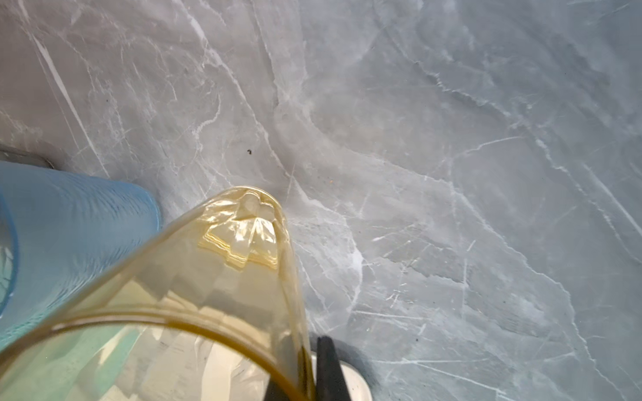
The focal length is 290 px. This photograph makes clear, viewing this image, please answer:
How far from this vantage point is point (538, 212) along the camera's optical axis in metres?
0.277

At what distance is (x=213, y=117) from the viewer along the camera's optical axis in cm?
25.7

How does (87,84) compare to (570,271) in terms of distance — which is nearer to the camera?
(87,84)

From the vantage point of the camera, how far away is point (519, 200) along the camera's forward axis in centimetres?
27.6

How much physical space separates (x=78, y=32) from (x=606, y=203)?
1.652ft

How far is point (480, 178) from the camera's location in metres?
0.273

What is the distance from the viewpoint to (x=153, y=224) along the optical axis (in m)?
0.241

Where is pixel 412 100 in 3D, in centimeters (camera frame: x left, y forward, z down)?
(-8.3, 26.8, -8.7)

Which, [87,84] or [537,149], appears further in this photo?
[537,149]

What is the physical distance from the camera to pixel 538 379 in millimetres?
281

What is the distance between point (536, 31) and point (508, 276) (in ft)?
0.708

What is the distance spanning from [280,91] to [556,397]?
36.3 cm

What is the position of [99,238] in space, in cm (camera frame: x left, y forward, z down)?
(13.1, 17.1, 2.1)

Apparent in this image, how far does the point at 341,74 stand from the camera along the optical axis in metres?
0.263

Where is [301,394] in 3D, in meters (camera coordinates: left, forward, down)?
(0.005, 0.075, 0.045)

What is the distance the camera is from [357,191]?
0.267 m

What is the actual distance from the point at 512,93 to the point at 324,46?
0.180m

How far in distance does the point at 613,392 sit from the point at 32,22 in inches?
24.06

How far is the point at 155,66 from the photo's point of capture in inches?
9.95

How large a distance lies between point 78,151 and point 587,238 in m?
0.469

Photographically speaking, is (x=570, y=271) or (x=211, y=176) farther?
(x=570, y=271)
